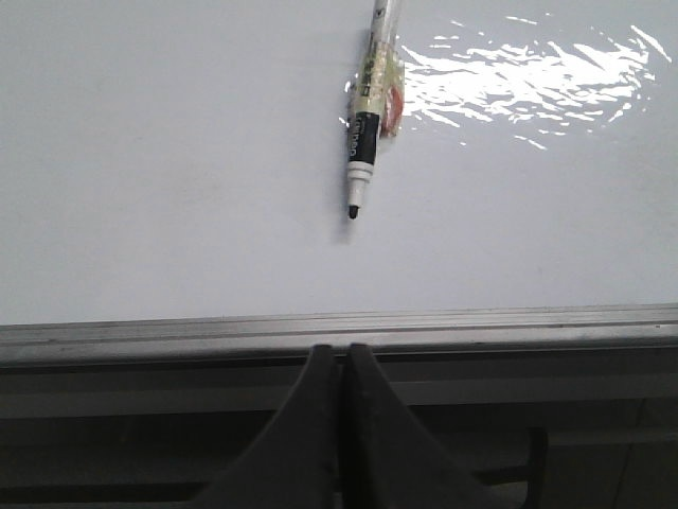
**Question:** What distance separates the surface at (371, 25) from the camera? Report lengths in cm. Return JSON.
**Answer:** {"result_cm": 29.4}

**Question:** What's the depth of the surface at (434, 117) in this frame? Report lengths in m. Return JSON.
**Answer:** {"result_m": 0.307}

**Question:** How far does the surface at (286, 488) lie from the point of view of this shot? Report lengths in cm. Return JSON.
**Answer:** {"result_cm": 6.4}

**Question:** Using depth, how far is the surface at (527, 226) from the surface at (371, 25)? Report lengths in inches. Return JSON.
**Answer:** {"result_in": 5.6}

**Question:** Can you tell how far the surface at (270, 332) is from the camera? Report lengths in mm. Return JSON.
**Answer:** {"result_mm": 275}

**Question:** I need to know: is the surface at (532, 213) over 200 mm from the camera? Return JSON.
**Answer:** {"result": true}

